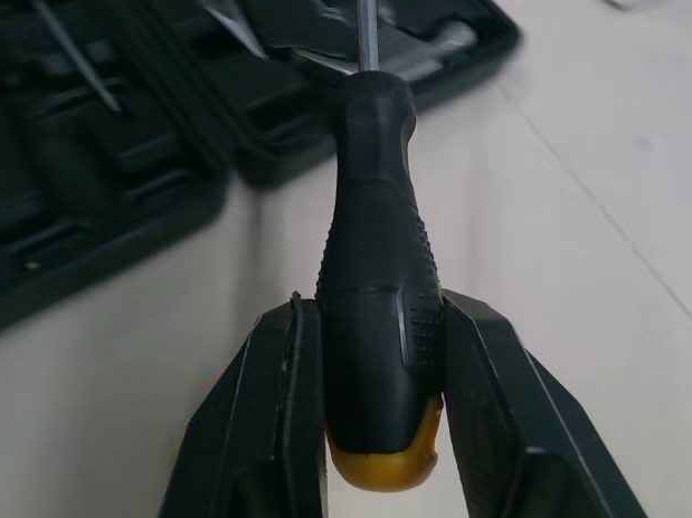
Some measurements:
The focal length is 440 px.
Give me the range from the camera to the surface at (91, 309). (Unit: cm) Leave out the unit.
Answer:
17.0
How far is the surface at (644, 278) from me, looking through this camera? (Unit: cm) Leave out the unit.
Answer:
23.9
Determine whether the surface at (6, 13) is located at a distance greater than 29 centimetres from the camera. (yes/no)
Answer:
no
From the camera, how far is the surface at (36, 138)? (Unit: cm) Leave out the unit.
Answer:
18.1
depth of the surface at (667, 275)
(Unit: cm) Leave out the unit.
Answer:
24.4
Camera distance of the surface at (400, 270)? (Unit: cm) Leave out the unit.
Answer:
8.4
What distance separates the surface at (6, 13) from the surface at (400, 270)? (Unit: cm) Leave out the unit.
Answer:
23.1
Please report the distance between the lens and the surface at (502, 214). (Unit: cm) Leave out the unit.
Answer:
23.6
